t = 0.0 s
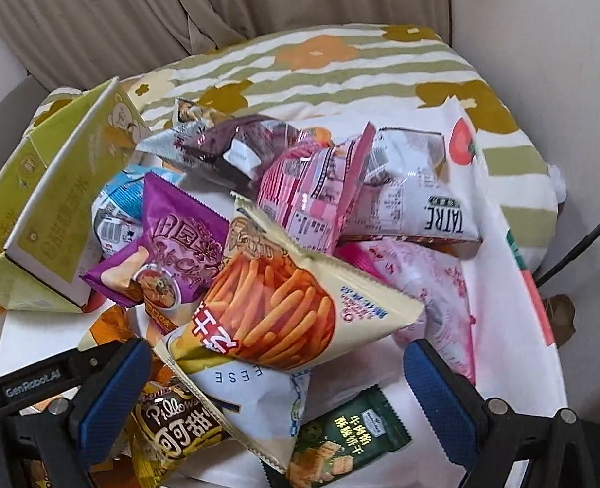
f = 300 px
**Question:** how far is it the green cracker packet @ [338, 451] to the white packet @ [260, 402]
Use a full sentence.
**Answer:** The direct distance between the green cracker packet @ [338, 451] and the white packet @ [260, 402] works out to 7.9 centimetres.

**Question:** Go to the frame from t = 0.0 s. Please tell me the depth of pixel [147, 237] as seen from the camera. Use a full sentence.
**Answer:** As far as I can tell, pixel [147, 237] is 17.9 centimetres from the camera.

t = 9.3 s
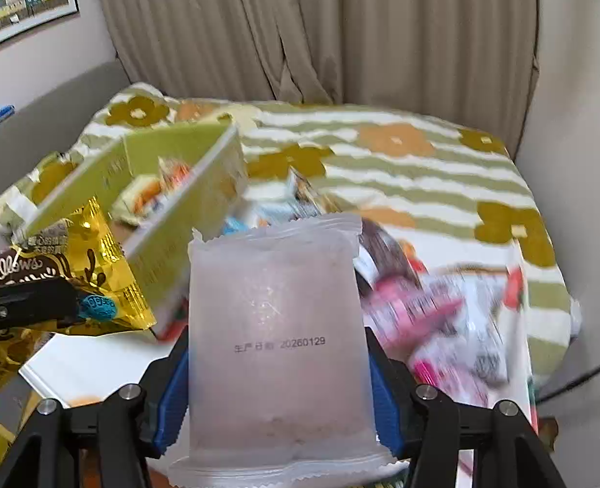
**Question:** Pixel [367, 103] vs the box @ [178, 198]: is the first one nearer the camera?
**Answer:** No

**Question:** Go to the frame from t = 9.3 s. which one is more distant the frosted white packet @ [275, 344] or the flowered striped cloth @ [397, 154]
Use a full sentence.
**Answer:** Of the pair the frosted white packet @ [275, 344] and the flowered striped cloth @ [397, 154], the one farther out is the flowered striped cloth.

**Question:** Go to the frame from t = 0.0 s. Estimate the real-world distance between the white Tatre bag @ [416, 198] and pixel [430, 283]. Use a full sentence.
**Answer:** distance from the white Tatre bag @ [416, 198] to pixel [430, 283] is roughly 6.1 centimetres

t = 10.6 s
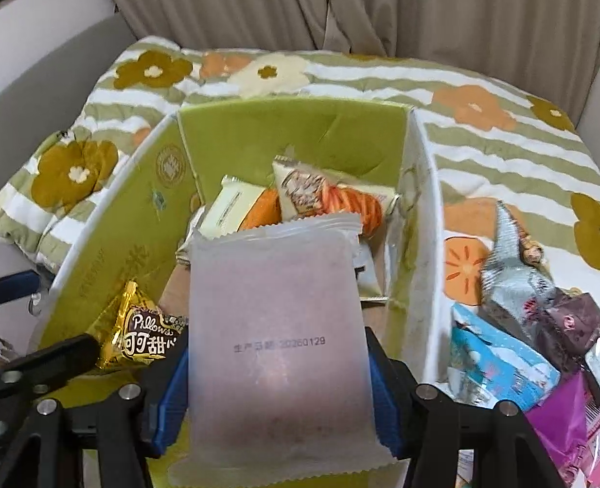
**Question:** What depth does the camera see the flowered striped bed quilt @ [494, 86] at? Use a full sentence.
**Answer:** The image puts the flowered striped bed quilt @ [494, 86] at a depth of 77.7 centimetres.

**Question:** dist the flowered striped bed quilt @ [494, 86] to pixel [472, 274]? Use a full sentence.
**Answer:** The segment joining the flowered striped bed quilt @ [494, 86] and pixel [472, 274] has a length of 93.6 centimetres.

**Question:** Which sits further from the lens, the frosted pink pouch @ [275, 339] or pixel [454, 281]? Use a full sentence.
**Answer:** Ranking pixel [454, 281] and the frosted pink pouch @ [275, 339] by depth, the farther comes out as pixel [454, 281].

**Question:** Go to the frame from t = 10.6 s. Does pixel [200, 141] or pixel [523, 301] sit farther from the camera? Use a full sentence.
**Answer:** Looking at pixel [200, 141] and pixel [523, 301], the one further back is pixel [200, 141].

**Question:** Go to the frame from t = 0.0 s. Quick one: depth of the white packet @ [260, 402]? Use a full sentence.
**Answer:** The distance between the lens and the white packet @ [260, 402] is 11.6 centimetres.

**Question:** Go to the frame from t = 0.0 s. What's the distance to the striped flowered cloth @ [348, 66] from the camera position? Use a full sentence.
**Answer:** Along the camera's viewing axis, the striped flowered cloth @ [348, 66] is 75.0 centimetres out.

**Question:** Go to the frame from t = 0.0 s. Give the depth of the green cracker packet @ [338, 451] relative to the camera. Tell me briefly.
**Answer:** The depth of the green cracker packet @ [338, 451] is 15.0 centimetres.

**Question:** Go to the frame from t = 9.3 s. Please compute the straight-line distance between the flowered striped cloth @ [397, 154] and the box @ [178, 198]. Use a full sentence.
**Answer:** The vector from the flowered striped cloth @ [397, 154] to the box @ [178, 198] has a length of 79.4 centimetres.

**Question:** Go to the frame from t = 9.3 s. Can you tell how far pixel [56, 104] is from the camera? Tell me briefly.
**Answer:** Pixel [56, 104] lies at roughly 93.0 centimetres from the camera.

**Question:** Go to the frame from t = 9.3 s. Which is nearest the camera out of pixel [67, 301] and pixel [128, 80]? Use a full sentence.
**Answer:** Looking at pixel [67, 301] and pixel [128, 80], what sits nearer the lens is pixel [67, 301].

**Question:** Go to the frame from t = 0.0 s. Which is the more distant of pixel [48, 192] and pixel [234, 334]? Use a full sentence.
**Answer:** Of pixel [48, 192] and pixel [234, 334], the one sitting further away is pixel [48, 192].

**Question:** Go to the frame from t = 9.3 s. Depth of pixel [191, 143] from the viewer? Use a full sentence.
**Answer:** From where the picture was taken, pixel [191, 143] is about 44.6 centimetres away.

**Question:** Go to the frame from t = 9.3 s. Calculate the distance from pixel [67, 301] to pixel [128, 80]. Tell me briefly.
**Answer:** The distance from pixel [67, 301] to pixel [128, 80] is 176.5 centimetres.

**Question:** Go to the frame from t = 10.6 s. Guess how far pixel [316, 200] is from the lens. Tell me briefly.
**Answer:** Pixel [316, 200] sits 23.1 centimetres from the camera.

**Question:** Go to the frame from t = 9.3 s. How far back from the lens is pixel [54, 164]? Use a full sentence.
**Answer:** Relative to the camera, pixel [54, 164] sits at a depth of 81.0 centimetres.

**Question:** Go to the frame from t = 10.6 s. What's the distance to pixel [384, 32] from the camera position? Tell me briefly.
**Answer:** Pixel [384, 32] has a depth from the camera of 92.3 centimetres.

